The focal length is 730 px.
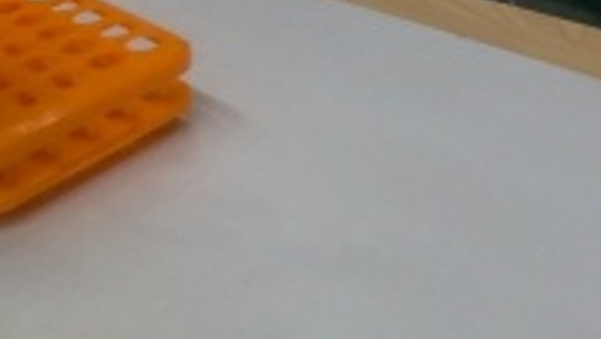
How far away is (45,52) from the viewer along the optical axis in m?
0.348

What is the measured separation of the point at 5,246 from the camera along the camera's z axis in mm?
306

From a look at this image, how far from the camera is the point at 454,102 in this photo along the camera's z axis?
39.1cm

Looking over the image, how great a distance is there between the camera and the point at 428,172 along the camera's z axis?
1.127 ft

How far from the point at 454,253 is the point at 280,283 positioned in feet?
0.239

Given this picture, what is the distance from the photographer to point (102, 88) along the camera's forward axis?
32.2 centimetres

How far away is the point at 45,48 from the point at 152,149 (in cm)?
7.0

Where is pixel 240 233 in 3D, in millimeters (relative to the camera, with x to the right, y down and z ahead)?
(-27, 28, 313)

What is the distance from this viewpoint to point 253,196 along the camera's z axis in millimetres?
332

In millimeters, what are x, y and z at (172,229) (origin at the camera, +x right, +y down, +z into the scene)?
(-56, 26, 314)

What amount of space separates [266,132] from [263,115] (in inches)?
0.64

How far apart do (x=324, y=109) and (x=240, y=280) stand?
13.0cm

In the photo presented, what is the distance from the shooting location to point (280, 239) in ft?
1.012

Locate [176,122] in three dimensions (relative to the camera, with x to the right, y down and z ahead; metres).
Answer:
(-0.066, -0.024, 0.381)

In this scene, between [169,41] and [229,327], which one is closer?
[229,327]

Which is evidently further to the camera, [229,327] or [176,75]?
[176,75]

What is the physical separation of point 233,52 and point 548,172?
0.645 ft

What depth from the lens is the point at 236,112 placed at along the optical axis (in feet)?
1.273

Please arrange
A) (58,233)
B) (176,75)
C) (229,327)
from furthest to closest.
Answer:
(176,75) > (58,233) > (229,327)

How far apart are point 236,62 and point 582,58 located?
21.3 centimetres

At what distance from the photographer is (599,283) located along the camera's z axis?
0.942 ft

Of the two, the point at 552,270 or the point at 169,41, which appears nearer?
the point at 552,270

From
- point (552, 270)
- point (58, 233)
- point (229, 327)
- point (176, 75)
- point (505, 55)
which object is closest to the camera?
point (229, 327)
